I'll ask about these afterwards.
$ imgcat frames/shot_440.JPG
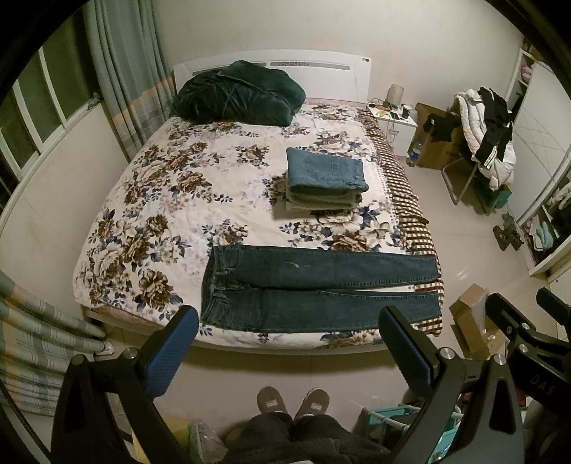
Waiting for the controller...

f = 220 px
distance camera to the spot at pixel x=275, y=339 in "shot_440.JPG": 69.0 cm
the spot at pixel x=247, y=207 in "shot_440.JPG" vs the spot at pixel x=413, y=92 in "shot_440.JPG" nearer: the spot at pixel x=247, y=207 in "shot_440.JPG"
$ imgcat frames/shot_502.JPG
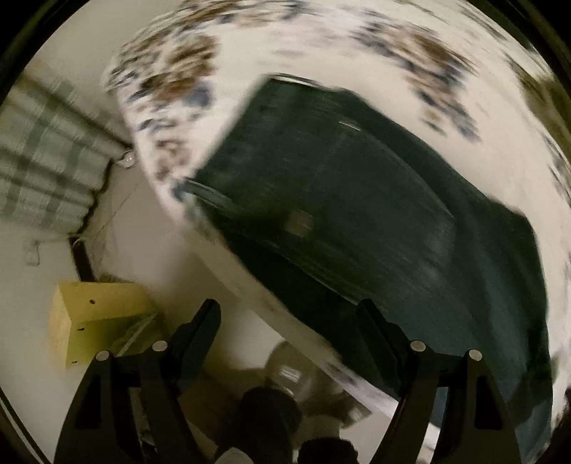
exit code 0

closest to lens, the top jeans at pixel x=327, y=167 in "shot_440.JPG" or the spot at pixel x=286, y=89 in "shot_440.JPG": the top jeans at pixel x=327, y=167 in "shot_440.JPG"
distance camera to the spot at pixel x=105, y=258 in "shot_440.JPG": 78.1 cm
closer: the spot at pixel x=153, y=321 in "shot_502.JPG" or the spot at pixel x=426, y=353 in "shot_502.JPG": the spot at pixel x=426, y=353 in "shot_502.JPG"
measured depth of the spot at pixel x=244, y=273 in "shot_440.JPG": 76.9 cm
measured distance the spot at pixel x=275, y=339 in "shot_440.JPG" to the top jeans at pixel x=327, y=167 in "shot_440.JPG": 67.5 cm
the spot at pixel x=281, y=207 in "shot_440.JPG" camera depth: 93.3 cm
